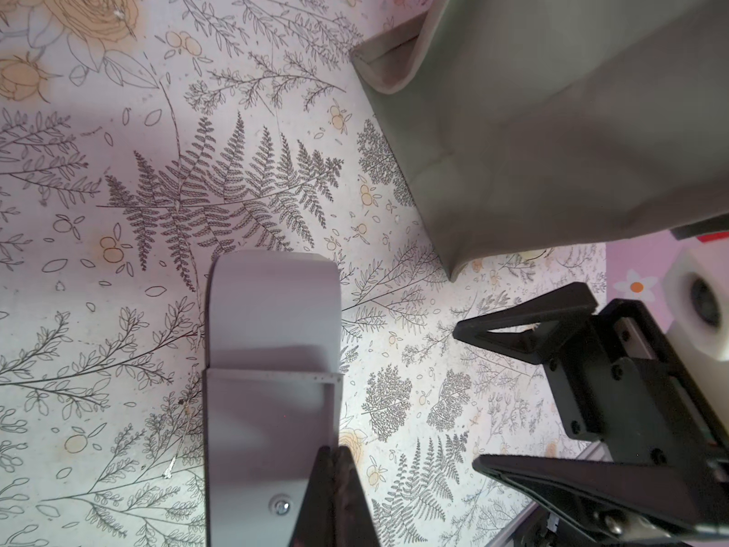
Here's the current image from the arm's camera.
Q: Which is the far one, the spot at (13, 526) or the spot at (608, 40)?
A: the spot at (608, 40)
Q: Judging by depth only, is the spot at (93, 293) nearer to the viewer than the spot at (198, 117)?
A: yes
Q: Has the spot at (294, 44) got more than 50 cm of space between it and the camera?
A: no
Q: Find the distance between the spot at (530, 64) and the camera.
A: 19.8 cm
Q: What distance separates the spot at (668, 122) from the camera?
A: 18.0 cm
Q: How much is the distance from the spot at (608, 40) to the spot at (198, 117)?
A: 23.1 cm
